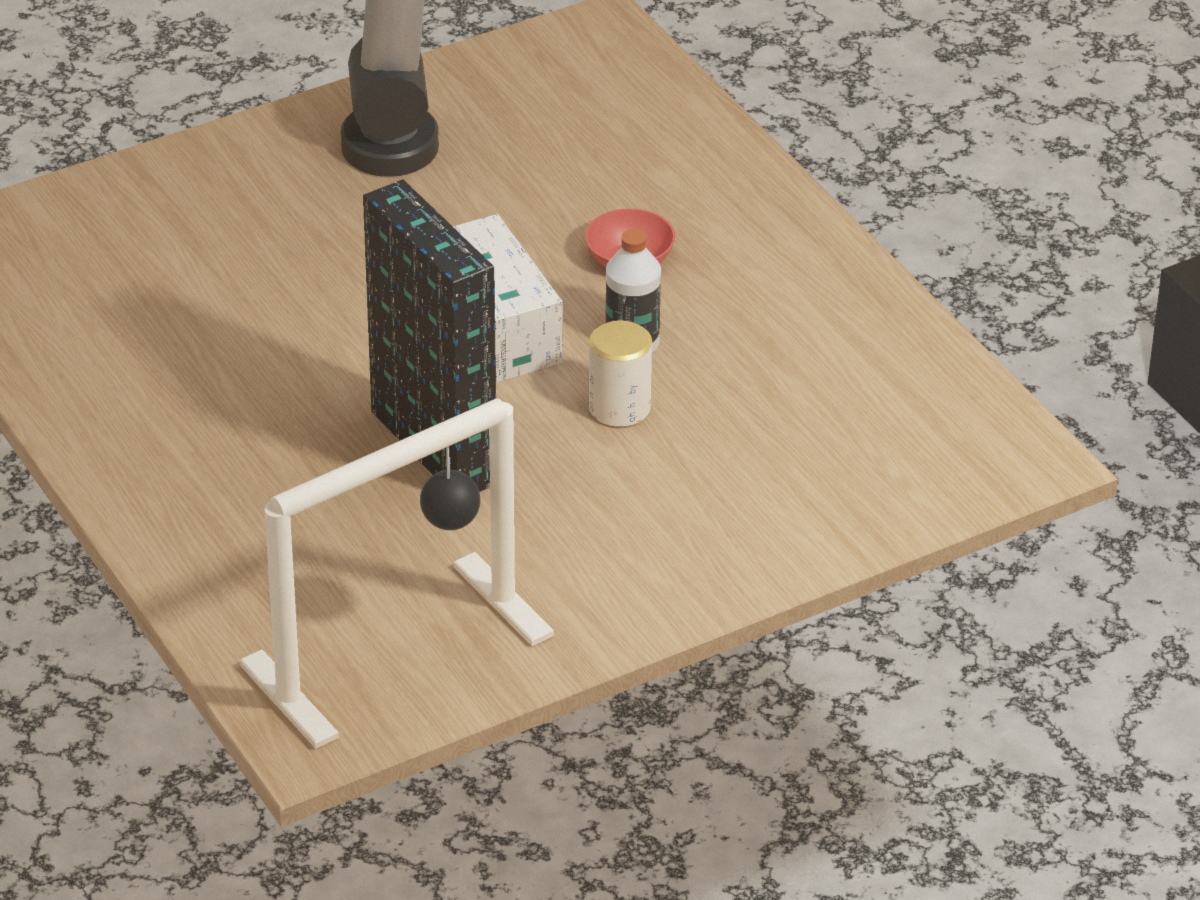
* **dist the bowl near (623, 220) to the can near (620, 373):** 0.38 m
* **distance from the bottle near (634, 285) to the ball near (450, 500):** 0.55 m
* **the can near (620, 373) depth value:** 4.82 m
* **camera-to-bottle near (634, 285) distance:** 4.90 m
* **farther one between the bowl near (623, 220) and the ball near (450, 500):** the bowl
